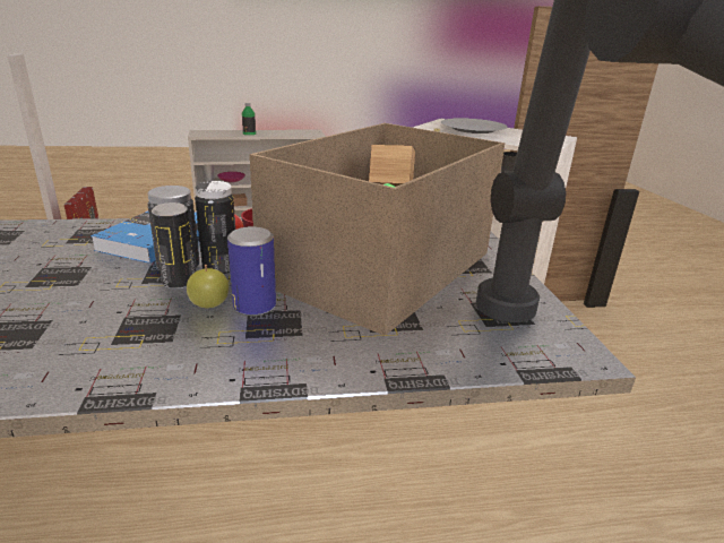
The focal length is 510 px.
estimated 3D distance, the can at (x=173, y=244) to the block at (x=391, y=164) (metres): 0.412
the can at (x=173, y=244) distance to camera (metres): 0.802
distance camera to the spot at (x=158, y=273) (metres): 0.890
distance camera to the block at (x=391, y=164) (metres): 0.952
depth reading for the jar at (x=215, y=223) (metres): 0.848
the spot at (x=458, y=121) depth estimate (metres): 2.013
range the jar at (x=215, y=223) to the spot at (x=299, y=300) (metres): 0.191
